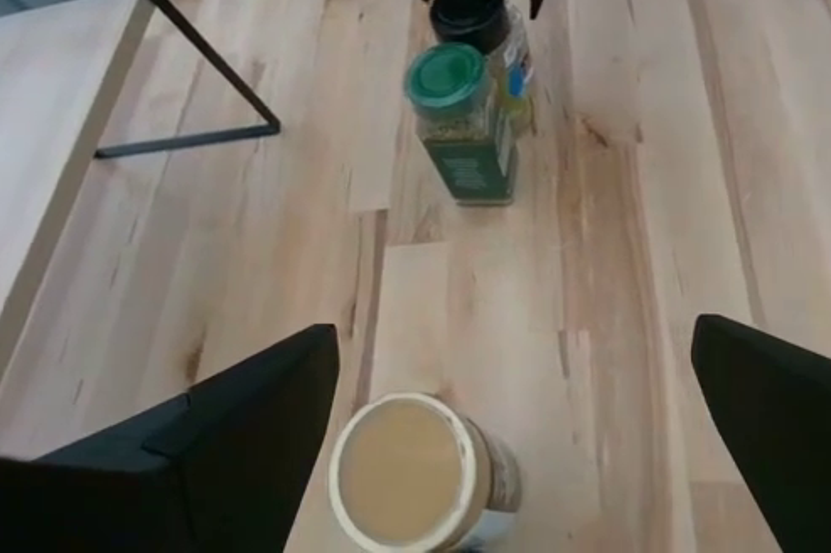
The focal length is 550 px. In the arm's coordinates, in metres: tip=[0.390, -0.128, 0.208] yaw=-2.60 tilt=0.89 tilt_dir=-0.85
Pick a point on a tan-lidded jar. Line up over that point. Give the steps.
Tan-lidded jar: pixel (407, 472)
Going straight down, the gripper lands at: (573, 484)
Error right in the picture ≈ -0.057 m
Error up in the picture ≈ -0.007 m (measured in the arm's xy plane; from this camera angle, the point appears above the landing spot)
Picture right, in the arm's axes = (cos(yaw), sin(yaw)) = (cos(-2.60), sin(-2.60)) = (-0.857, -0.516)
Picture up, in the arm's axes = (-sin(yaw), cos(yaw)) = (0.516, -0.857)
Move = error right × picture right + error up × picture up = -0.057 × (-0.857, -0.516) + (-0.007) × (0.516, -0.857) = (0.045, 0.035) m
New position = tip + move = (0.390, -0.128) + (0.045, 0.035) = (0.435, -0.093) m
Length of the move = √(0.045² + 0.035²) = 0.057 m
Lined up to begin with (within 0.02 m)? 0.057 ≥ 0.02, so no
